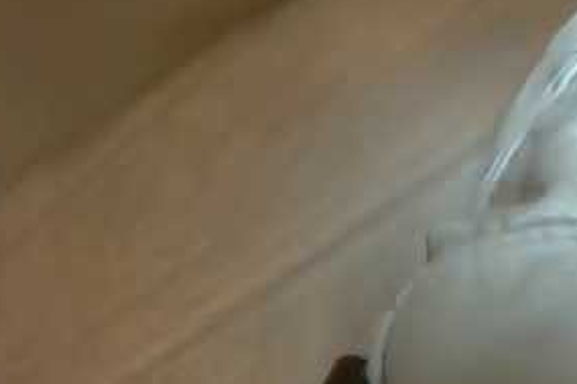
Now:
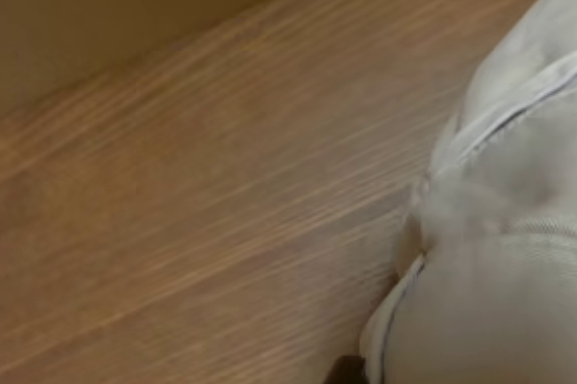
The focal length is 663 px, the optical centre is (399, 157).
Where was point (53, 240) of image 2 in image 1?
[19, 331]
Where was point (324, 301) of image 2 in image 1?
[295, 347]
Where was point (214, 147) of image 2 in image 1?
[165, 211]
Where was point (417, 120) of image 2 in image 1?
[361, 152]
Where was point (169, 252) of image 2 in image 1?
[136, 324]
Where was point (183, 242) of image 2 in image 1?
[148, 312]
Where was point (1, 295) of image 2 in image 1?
out of view
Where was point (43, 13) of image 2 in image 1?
out of view
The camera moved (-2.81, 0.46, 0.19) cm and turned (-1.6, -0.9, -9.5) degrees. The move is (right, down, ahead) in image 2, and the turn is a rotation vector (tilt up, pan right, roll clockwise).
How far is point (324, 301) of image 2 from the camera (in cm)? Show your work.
Same point in image 1: (295, 347)
Lens distortion: small
Without the rotation = (295, 347) rotated by (1.6, 0.9, 9.5) degrees = (278, 308)
Shift in x = 278 - 324 = -46 px
Pixels from centre = 278 - 399 = -121 px
Depth = (focal length · move right - pixels from centre · move ahead) / shift = (663 · (-2.81) - (-121) · 0.19) / (-46) = (-1863.03 - (-22.99)) / (-46) = -1840.04 / (-46) = 40.0 cm
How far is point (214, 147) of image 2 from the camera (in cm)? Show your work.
Same point in image 1: (165, 211)
Lens distortion: small
Without the rotation = (165, 211) rotated by (1.6, 0.9, 9.5) degrees = (173, 154)
Shift in x = 173 - 214 = -41 px
Pixels from centre = 173 - 399 = -226 px
Depth = (focal length · move right - pixels from centre · move ahead) / shift = (663 · (-2.81) - (-226) · 0.19) / (-41) = (-1863.03 - (-42.94)) / (-41) = -1820.09 / (-41) = 44.4 cm
